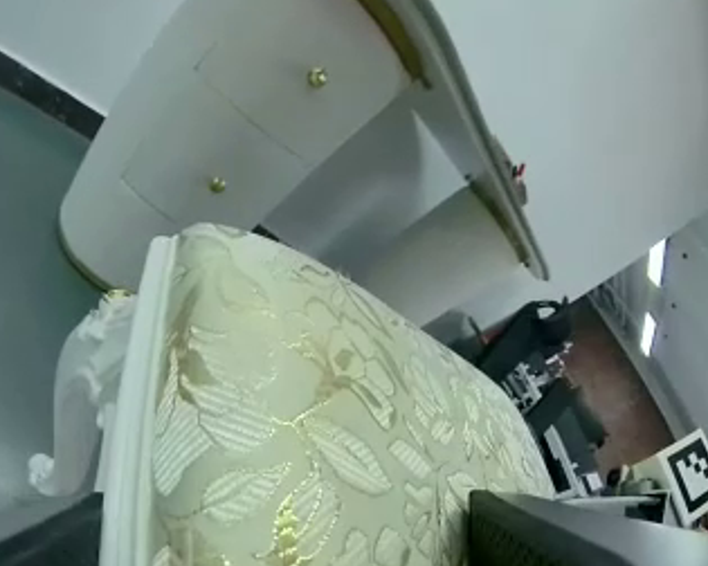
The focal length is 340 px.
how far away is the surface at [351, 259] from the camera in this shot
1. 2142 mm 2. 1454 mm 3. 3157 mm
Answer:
2. 1454 mm
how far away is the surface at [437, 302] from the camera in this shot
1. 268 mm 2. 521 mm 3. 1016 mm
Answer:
3. 1016 mm
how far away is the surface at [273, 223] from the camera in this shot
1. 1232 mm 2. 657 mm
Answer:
1. 1232 mm
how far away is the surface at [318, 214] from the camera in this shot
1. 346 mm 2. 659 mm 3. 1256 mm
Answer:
3. 1256 mm
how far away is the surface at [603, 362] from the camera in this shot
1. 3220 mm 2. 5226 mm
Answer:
2. 5226 mm
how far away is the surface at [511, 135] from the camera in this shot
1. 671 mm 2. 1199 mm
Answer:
2. 1199 mm
